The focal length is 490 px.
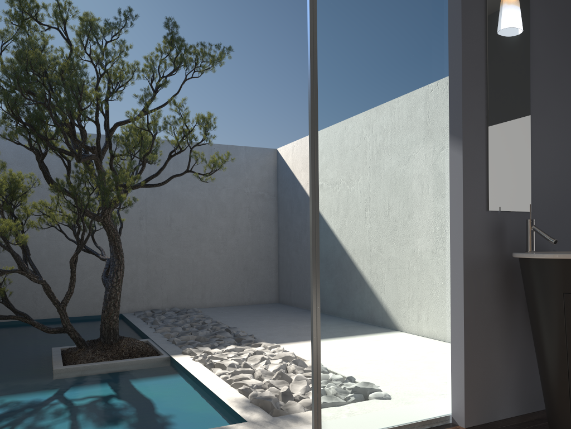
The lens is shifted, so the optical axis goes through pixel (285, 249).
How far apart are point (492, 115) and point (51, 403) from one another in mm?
3421

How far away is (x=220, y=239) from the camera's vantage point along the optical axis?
27.5 ft

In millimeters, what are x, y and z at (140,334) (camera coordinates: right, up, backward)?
(-1782, -1039, -6073)

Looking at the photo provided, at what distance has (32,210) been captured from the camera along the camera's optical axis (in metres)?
4.85

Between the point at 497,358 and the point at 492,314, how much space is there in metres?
0.26

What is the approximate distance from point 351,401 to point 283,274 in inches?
241

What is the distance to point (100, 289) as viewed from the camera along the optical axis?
24.7ft

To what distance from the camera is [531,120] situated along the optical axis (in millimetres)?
2974

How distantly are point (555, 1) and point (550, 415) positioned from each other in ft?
8.08

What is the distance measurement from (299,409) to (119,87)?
10.8 feet

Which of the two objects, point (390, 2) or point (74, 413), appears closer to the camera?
point (390, 2)

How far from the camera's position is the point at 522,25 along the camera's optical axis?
285 cm

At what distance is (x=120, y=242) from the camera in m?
4.92

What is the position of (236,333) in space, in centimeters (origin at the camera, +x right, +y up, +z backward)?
(-57, -95, -566)

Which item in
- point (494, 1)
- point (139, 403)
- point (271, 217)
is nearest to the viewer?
point (494, 1)

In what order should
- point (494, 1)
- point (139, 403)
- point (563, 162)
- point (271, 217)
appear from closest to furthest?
1. point (494, 1)
2. point (563, 162)
3. point (139, 403)
4. point (271, 217)

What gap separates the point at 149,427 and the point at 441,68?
270 centimetres

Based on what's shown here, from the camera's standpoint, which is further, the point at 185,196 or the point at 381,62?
the point at 185,196

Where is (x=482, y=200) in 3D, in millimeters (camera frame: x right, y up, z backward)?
(1114, 283, -2794)

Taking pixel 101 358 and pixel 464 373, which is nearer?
pixel 464 373

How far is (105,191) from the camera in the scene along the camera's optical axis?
4.04 metres

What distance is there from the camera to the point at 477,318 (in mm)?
2783

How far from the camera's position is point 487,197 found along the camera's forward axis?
2812mm
